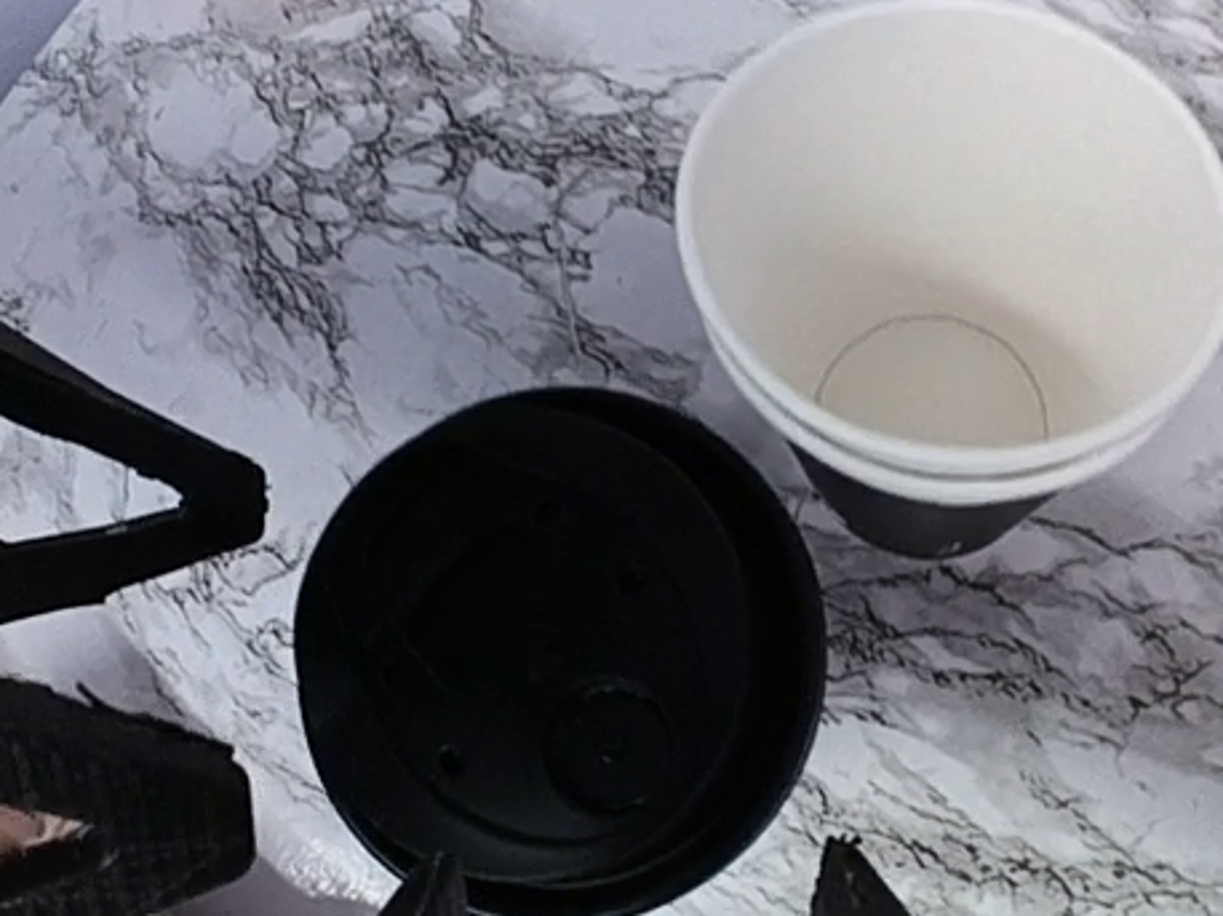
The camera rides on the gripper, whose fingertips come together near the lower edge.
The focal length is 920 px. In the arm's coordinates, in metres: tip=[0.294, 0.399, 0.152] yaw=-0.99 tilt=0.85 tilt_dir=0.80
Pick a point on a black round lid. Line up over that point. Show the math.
Black round lid: at (562, 634)
Spot straight below the gripper: (683, 874)
Gap right in the picture ≈ -0.016 m
Gap up in the picture ≈ 0.034 m
Picture right, in the arm's axes = (cos(yaw), sin(yaw)) = (cos(-0.99), sin(-0.99)) = (0.549, -0.836)
Picture up, in the arm's axes = (-sin(yaw), cos(yaw)) = (0.836, 0.549)
Move = gap right * picture right + gap up * picture up = -0.016 * (0.549, -0.836) + 0.034 * (0.836, 0.549) = (0.020, 0.032) m
Goal = tip + move = (0.294, 0.399) + (0.020, 0.032) = (0.314, 0.431) m
Distance to move = sqrt(0.020^2 + 0.032^2) = 0.038 m
Lined up before the move (within 0.02 m)? 0.038 >= 0.02, so no
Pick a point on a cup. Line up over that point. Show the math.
Cup: at (959, 241)
Spot straight below the gripper: (683, 874)
Gap right in the picture ≈ 0.059 m
Gap up in the picture ≈ 0.126 m
Picture right, in the arm's axes = (cos(yaw), sin(yaw)) = (cos(-0.99), sin(-0.99)) = (0.549, -0.836)
Picture up, in the arm's axes = (-sin(yaw), cos(yaw)) = (0.836, 0.549)
Move = gap right * picture right + gap up * picture up = 0.059 * (0.549, -0.836) + 0.126 * (0.836, 0.549) = (0.138, 0.020) m
Goal = tip + move = (0.294, 0.399) + (0.138, 0.020) = (0.432, 0.419) m
Distance to move = sqrt(0.138^2 + 0.020^2) = 0.139 m
Lined up before the move (within 0.02 m)? 0.139 >= 0.02, so no
